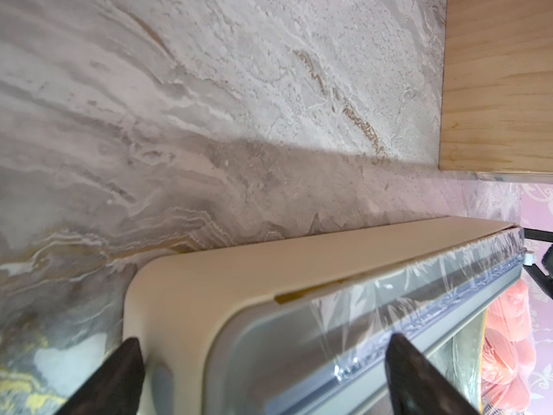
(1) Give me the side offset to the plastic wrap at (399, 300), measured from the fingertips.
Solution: 5.9 cm right.
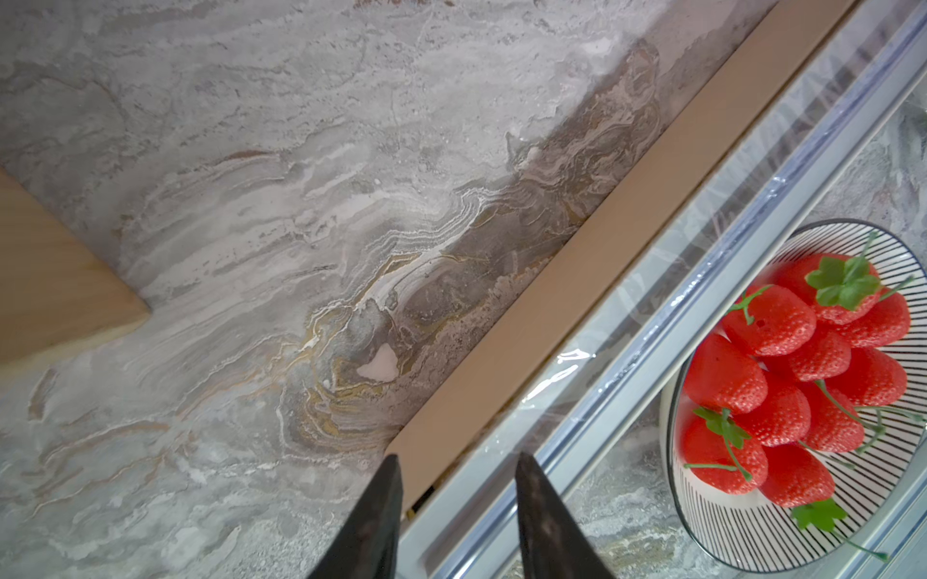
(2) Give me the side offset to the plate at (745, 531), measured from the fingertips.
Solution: 18.5 cm right.
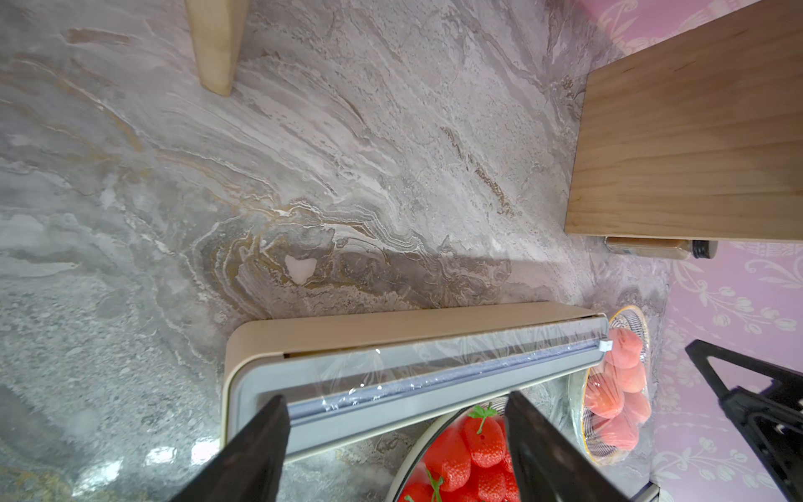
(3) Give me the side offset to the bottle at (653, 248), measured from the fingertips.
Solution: 33.5 cm right.
